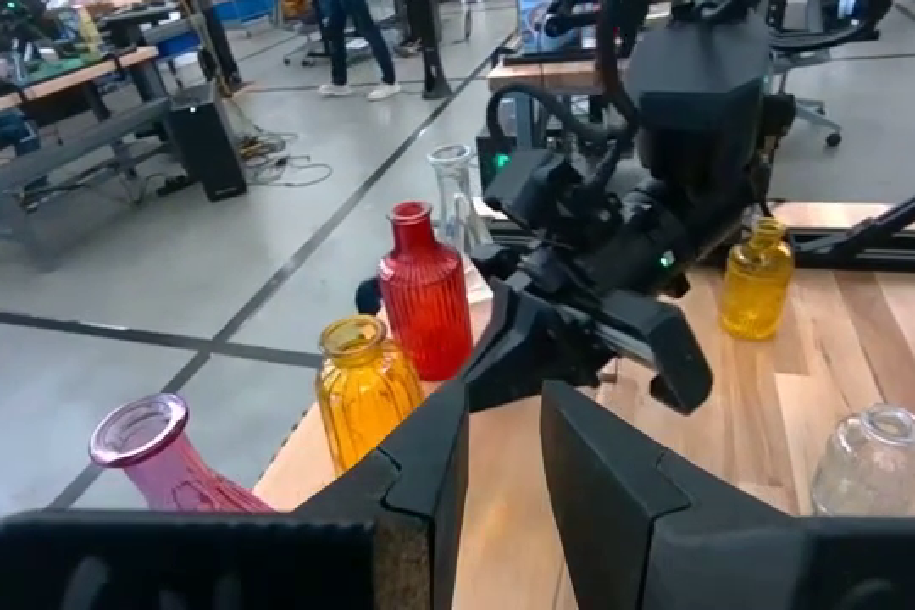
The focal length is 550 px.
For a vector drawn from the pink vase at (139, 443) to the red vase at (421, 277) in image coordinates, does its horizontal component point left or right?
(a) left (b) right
(b) right
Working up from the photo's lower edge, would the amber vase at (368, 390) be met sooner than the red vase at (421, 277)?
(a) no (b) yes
(b) yes
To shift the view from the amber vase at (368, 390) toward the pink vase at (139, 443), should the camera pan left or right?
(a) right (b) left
(b) left
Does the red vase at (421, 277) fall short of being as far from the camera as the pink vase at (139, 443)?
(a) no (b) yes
(a) no
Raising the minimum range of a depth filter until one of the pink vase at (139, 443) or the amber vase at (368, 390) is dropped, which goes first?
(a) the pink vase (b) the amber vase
(a) the pink vase
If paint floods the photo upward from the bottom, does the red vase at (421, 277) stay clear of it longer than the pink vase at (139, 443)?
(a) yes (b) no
(a) yes
